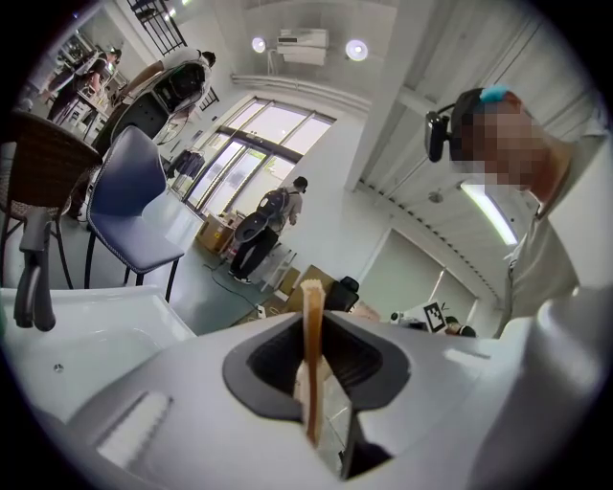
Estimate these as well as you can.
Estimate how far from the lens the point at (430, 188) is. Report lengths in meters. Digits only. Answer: 1.706
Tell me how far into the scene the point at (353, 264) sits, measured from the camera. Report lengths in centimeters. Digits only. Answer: 260.6
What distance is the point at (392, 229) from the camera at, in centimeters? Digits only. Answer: 267.7
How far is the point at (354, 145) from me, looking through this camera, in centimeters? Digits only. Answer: 286.4
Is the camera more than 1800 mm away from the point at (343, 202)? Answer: Yes.
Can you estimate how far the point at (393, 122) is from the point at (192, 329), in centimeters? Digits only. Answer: 260.4
